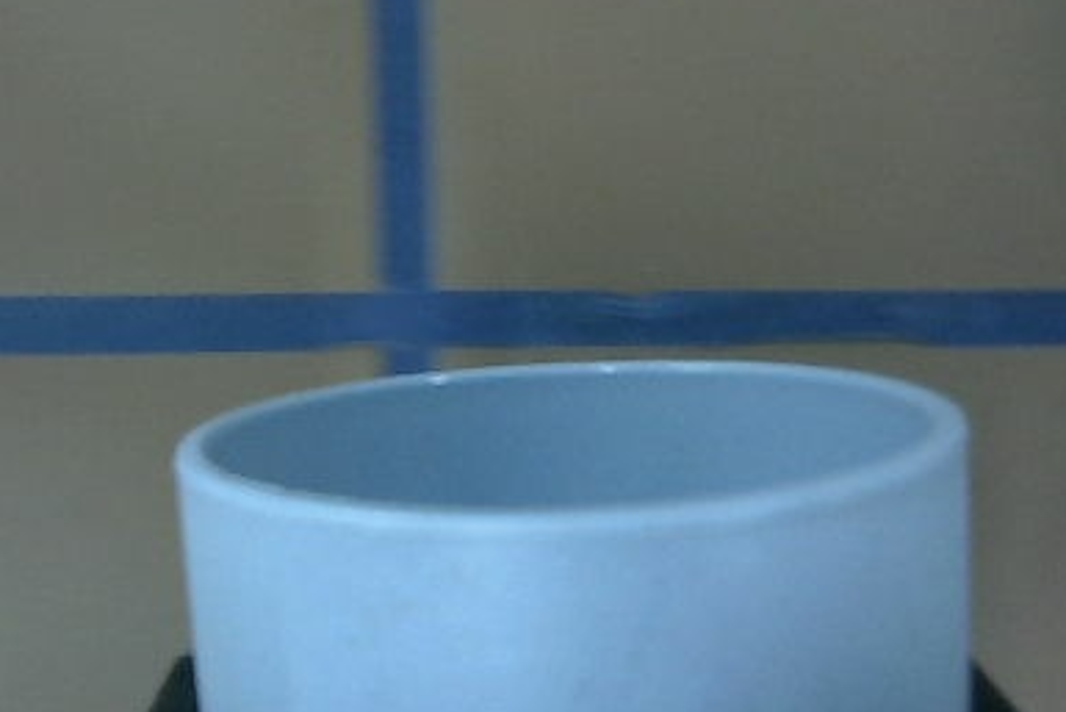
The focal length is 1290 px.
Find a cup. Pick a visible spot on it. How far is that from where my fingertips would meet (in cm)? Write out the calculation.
Where the fingertips would meet: pixel (563, 697), depth ~ 16.0 cm
Cup: pixel (552, 630), depth ~ 10.5 cm
Ahead = object depth - fingertip depth = 10.5 - 16.0 = -5.5 cm
Right of the fingertips ~ -0.5 cm
Down from the fingertips ~ -2.5 cm
Straight-line distance = sqrt(ahead**2 + right**2 + down**2) = sqrt((-5.5)**2 + (-0.5)**2 + (-2.5)**2) = 6.1 cm
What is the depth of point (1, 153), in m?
0.219
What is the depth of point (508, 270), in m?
0.220
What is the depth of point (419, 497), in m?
0.171
